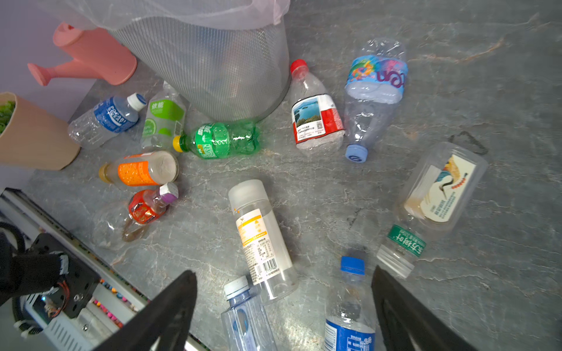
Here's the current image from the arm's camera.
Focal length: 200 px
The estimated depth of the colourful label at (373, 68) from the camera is 0.312 m.
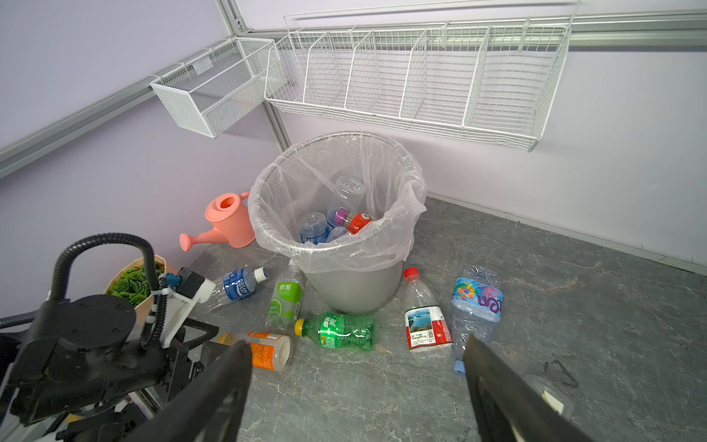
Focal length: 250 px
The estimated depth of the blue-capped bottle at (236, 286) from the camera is 0.575 m.
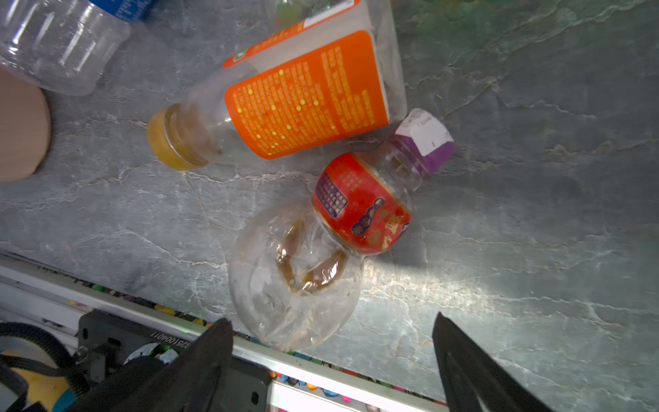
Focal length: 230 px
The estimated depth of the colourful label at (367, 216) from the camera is 0.110 m.
